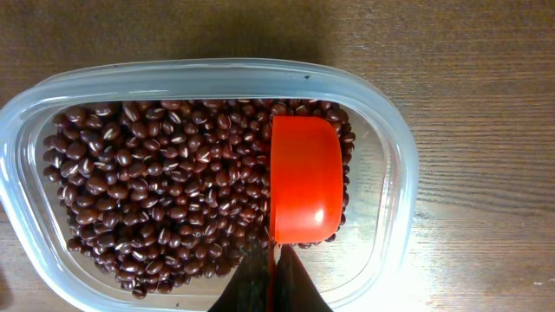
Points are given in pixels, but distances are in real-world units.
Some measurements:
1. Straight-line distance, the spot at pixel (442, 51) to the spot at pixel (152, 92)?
15.2 cm
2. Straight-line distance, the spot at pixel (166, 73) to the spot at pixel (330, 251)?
17.3 cm
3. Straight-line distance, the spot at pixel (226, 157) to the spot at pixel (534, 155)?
19.4 cm
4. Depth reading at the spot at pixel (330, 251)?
21.2 cm
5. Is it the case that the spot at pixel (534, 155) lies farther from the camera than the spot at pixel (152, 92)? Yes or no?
yes
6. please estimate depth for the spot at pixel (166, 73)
9.5 cm
